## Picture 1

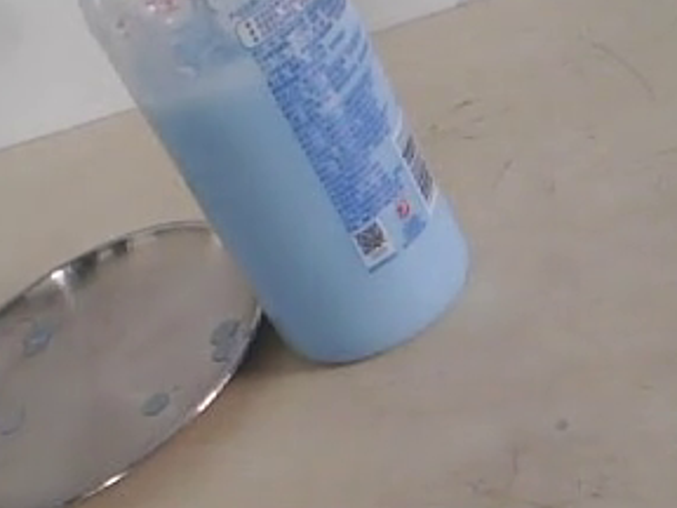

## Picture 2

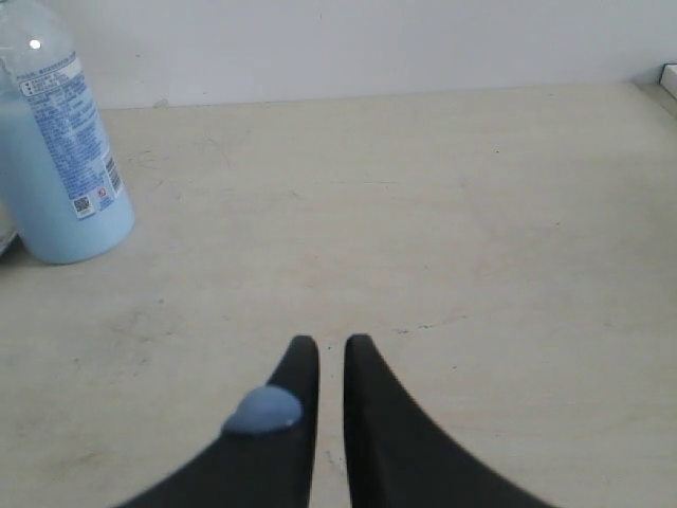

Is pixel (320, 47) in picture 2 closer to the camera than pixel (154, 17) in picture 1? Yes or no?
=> No.
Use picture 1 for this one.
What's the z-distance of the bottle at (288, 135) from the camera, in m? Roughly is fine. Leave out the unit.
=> 0.27
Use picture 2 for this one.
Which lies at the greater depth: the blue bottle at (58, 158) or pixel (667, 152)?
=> pixel (667, 152)
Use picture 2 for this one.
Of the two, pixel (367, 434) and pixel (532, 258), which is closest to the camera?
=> pixel (367, 434)
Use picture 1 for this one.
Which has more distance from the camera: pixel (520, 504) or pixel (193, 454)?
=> pixel (193, 454)
